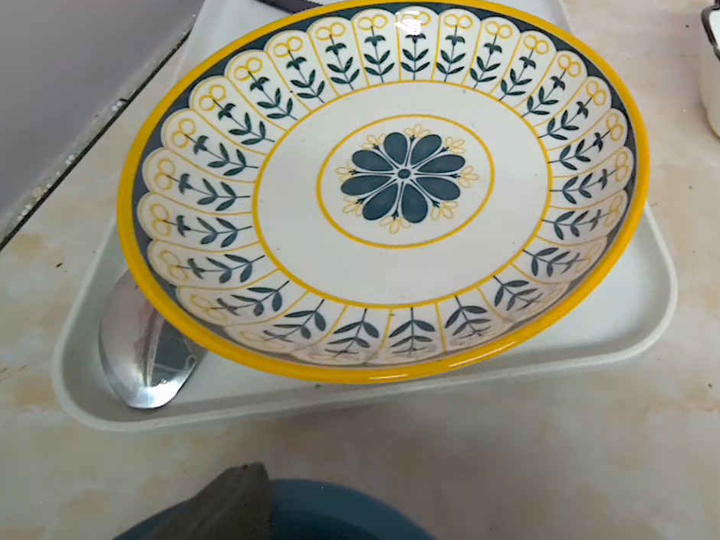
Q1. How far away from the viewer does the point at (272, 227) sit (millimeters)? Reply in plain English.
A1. The point at (272, 227) sits 222mm from the camera.

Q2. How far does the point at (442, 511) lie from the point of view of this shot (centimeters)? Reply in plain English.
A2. The point at (442, 511) sits 15.9cm from the camera.

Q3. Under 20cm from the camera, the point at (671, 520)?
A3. Yes

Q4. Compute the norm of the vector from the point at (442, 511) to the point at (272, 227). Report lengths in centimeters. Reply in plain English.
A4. The straight-line distance between the point at (442, 511) and the point at (272, 227) is 11.9cm.

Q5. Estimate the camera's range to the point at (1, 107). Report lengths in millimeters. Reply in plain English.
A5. The distance between the lens and the point at (1, 107) is 334mm.

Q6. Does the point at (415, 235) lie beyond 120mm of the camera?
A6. Yes

